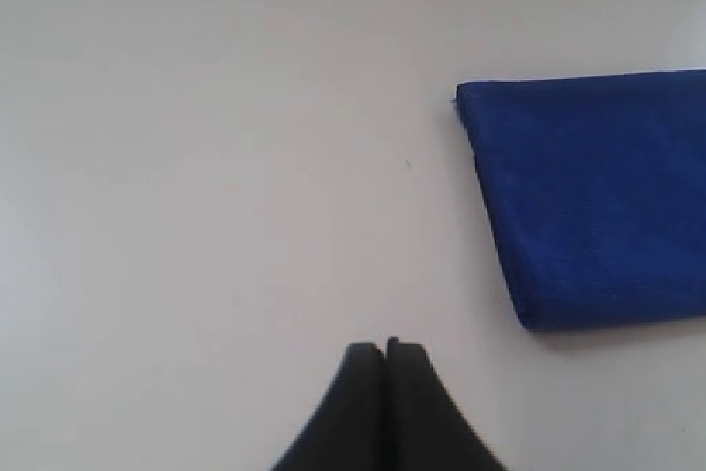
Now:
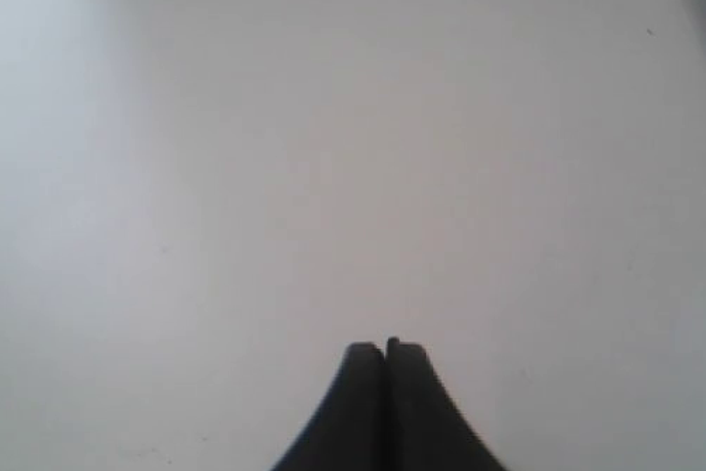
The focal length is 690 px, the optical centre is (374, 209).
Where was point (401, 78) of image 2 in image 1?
[195, 246]
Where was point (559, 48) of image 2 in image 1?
[333, 191]
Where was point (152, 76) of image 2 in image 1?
out of view
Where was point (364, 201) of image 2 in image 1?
[171, 401]
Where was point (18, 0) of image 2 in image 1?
out of view
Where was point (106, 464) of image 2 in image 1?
out of view
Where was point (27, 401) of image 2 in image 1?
out of view
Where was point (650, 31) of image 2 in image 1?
[409, 163]
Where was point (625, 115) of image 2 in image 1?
[388, 266]
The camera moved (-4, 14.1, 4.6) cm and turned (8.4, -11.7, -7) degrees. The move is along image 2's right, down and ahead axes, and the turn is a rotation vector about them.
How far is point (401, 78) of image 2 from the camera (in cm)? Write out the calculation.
Match in image 1: (195, 246)
Lens distortion: small
Without the rotation = (195, 246) rotated by (-8.4, 11.7, 7) degrees = (329, 333)
Parallax in y = 333 − 78 = 255 px
Pixels from centre = 333 − 209 = 124 px
Depth = (focal length × move down − pixels from centre × move ahead) ÷ parallax = (690 × 14.1 − 124 × 4.6) ÷ 255 = (9729 − 570.4) ÷ 255 = 9158.6 ÷ 255 = 35.9 cm
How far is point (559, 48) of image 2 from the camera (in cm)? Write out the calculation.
Match in image 1: (333, 191)
Lens distortion: small
Without the rotation = (333, 191) rotated by (-8.4, 11.7, 7) degrees = (471, 297)
Parallax in y = 297 − 48 = 249 px
Pixels from centre = 297 − 209 = 88 px
Depth = (focal length × move down − pixels from centre × move ahead) ÷ parallax = (690 × 14.1 − 88 × 4.6) ÷ 249 = (9729 − 404.8) ÷ 249 = 9324.2 ÷ 249 = 37.4 cm
